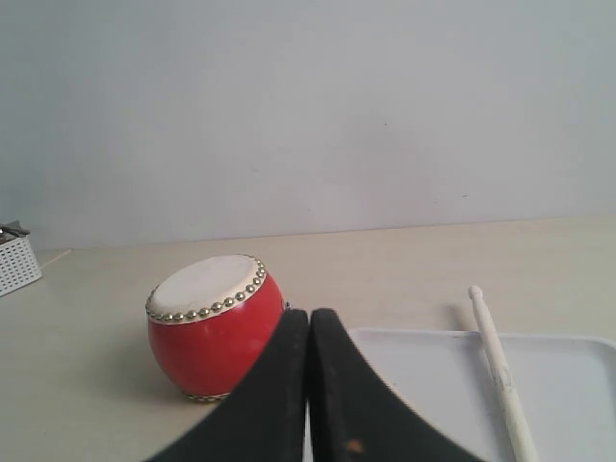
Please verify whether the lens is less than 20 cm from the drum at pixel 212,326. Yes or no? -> No.
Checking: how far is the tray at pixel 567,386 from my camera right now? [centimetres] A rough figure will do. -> 37 cm.
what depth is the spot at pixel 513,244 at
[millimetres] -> 582 mm.
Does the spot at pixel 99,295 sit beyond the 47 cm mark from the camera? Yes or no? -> Yes.
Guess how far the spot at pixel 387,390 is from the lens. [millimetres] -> 80 mm.
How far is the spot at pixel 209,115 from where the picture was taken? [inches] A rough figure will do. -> 29 in.
